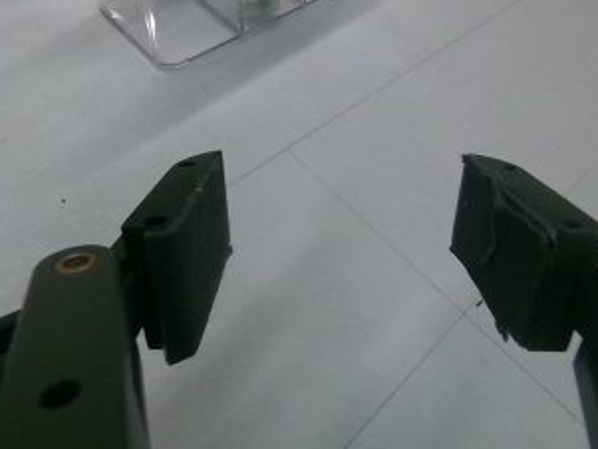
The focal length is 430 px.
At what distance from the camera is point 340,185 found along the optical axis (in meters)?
0.171

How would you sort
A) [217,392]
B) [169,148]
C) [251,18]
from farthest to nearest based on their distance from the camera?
[251,18], [169,148], [217,392]

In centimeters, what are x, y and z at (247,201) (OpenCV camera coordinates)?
(-1.9, -0.9, 16.3)

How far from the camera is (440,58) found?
0.709ft

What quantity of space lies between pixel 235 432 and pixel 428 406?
59mm

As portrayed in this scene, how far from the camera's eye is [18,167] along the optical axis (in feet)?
0.530

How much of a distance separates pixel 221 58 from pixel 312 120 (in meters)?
0.054

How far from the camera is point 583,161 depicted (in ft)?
0.623

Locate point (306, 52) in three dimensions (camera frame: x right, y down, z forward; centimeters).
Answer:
(0.4, -8.3, 20.9)

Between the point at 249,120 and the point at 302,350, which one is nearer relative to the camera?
the point at 302,350

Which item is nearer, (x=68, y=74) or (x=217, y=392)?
(x=217, y=392)

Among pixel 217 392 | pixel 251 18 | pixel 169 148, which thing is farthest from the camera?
pixel 251 18

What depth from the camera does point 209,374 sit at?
0.131 meters

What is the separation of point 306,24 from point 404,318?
15.6 centimetres

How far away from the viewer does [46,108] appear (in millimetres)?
177

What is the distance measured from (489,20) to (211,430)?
245 millimetres

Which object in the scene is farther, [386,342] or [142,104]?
[142,104]

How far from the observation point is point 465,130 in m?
0.193

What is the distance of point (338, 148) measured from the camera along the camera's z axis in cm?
18.1

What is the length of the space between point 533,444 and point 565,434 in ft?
0.037

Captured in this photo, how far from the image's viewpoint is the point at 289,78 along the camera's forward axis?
199 mm

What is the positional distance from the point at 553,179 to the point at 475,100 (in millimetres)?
52

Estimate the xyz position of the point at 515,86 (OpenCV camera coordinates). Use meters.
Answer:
(0.108, -0.069, 0.211)
